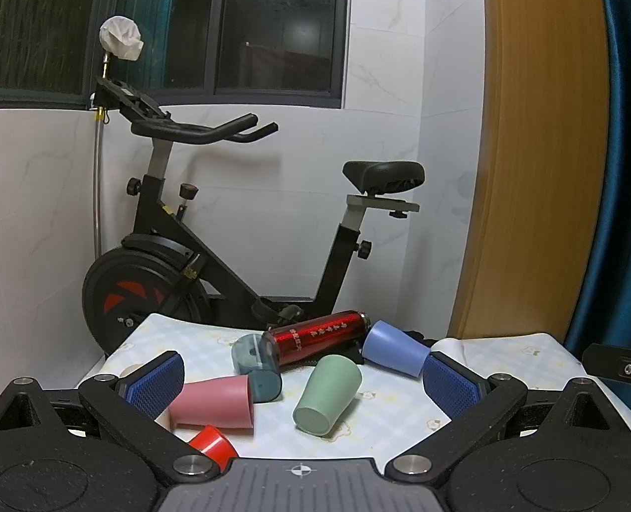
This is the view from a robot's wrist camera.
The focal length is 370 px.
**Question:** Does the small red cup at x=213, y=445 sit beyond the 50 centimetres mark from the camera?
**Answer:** No

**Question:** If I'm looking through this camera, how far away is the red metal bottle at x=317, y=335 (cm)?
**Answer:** Somewhere near 60.1 centimetres.

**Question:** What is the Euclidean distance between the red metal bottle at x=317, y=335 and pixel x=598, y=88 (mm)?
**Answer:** I get 814 millimetres.

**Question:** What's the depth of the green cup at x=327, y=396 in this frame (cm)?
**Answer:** Roughly 45.0 centimetres.

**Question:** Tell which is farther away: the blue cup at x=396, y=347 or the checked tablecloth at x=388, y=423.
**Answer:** The blue cup is the more distant one.

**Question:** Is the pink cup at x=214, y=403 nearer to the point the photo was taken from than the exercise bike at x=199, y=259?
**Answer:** Yes

